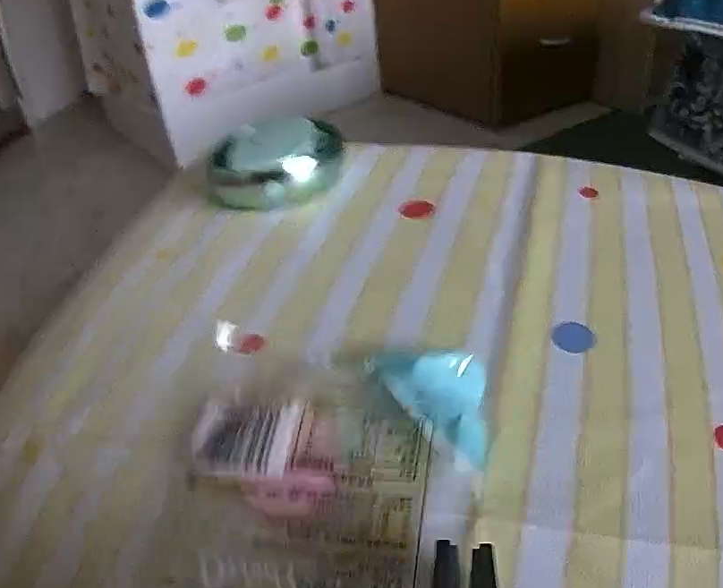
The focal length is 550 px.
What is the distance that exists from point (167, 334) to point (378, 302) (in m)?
0.08

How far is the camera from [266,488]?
0.15 meters

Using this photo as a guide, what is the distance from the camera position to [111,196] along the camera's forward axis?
1.41m

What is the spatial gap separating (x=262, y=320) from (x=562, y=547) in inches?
5.18

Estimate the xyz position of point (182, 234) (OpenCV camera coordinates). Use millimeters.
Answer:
(-90, -33, 267)

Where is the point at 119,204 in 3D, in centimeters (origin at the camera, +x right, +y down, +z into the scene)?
(-64.1, -26.3, 135.8)

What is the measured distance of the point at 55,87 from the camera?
2.40m

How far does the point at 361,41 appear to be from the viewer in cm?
143.8

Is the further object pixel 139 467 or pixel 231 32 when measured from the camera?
pixel 231 32

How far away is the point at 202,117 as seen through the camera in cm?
129.5

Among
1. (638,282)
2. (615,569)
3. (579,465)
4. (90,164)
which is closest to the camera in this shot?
(615,569)

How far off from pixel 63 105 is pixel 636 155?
263.7 centimetres

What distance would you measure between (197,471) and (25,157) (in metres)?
2.44

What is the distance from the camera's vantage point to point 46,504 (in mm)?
156

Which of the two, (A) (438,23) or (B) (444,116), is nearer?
(A) (438,23)

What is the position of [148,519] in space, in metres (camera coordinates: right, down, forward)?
(-0.066, 0.062, 0.146)

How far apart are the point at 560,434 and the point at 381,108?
143.8 cm

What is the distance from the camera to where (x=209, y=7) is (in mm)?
1151

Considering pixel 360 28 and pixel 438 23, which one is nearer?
pixel 438 23

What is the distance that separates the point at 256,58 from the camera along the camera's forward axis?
1.29 meters

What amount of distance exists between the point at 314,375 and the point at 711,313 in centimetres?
14.7

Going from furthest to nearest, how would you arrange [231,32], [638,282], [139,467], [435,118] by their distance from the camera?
[435,118] > [231,32] > [638,282] > [139,467]

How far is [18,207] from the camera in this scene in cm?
159.1
